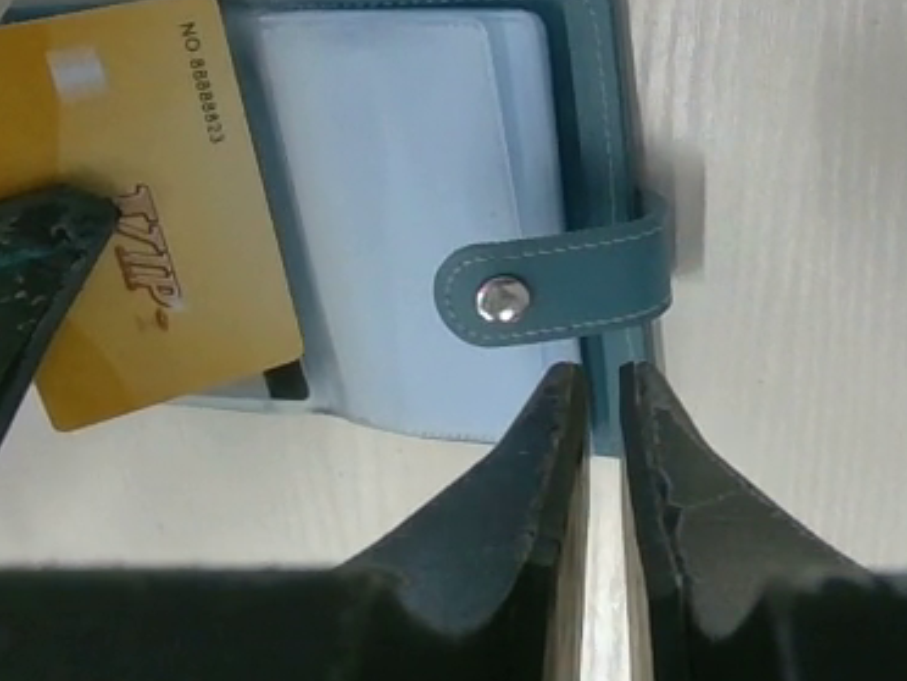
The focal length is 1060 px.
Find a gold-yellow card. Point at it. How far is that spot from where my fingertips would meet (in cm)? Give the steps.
Where the fingertips would meet: pixel (600, 381), depth ≈ 15.0 cm
Gold-yellow card: pixel (88, 98), depth ≈ 20.0 cm
Ahead = object depth - fingertip depth = 20.0 - 15.0 = 5.0 cm
Right of the fingertips ≈ -9.8 cm
Down from the fingertips ≈ -4.8 cm
Straight-line distance = sqrt(ahead^2 + right^2 + down^2) = sqrt(5.0^2 + (-9.8)^2 + (-4.8)^2) = 12.0 cm
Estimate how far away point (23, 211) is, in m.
0.196
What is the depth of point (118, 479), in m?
0.303
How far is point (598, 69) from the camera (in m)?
0.194
